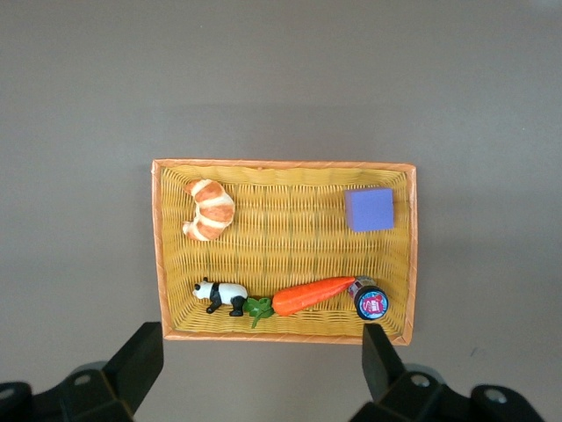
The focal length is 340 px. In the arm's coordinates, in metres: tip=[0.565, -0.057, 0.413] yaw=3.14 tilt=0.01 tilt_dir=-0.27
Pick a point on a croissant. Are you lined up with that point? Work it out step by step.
Croissant: at (213, 202)
Where the gripper would land: (280, 230)
Gap right in the picture ≈ -0.101 m
Gap up in the picture ≈ 0.052 m
Picture right, in the arm's axes = (cos(yaw), sin(yaw)) = (cos(3.14), sin(3.14)) = (-1.000, 0.002)
Picture up, in the arm's axes = (-sin(yaw), cos(yaw)) = (-0.002, -1.000)
Move = gap right * picture right + gap up * picture up = -0.101 * (-1.000, 0.002) + 0.052 * (-0.002, -1.000) = (0.101, -0.052) m
Goal = tip + move = (0.565, -0.057) + (0.101, -0.052) = (0.666, -0.109) m
Distance to move = sqrt(0.101^2 + (-0.052)^2) = 0.114 m
Lined up (within 0.02 m)? 0.114 >= 0.02, so no
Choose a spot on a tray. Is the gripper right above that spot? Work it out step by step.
Tray: at (290, 237)
Where the gripper would land: (280, 230)
Gap right in the picture ≈ 0.016 m
Gap up in the picture ≈ -0.012 m
Picture right, in the arm's axes = (cos(yaw), sin(yaw)) = (cos(3.14), sin(3.14)) = (-1.000, 0.002)
Picture up, in the arm's axes = (-sin(yaw), cos(yaw)) = (-0.002, -1.000)
Move = gap right * picture right + gap up * picture up = 0.016 * (-1.000, 0.002) + (-0.012) * (-0.002, -1.000) = (-0.016, 0.012) m
Goal = tip + move = (0.565, -0.057) + (-0.016, 0.012) = (0.549, -0.045) m
Distance to move = sqrt((-0.016)^2 + 0.012^2) = 0.02000 m
Lined up (within 0.02 m)? 0.02000 >= 0.02, so no
